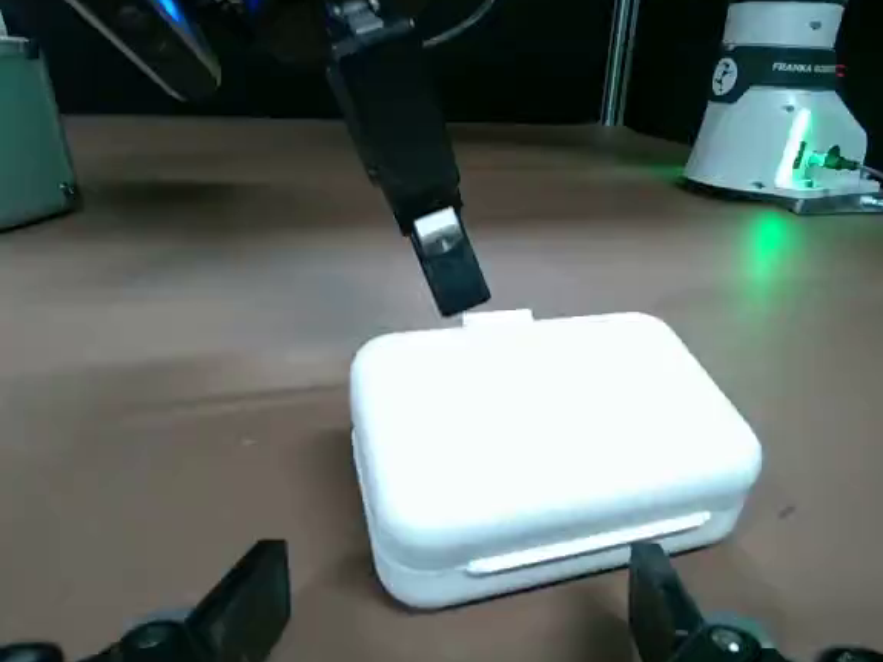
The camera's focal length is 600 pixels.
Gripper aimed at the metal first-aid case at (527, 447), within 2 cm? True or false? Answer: False
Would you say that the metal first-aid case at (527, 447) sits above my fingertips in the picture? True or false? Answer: True
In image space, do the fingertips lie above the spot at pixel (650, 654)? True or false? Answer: True
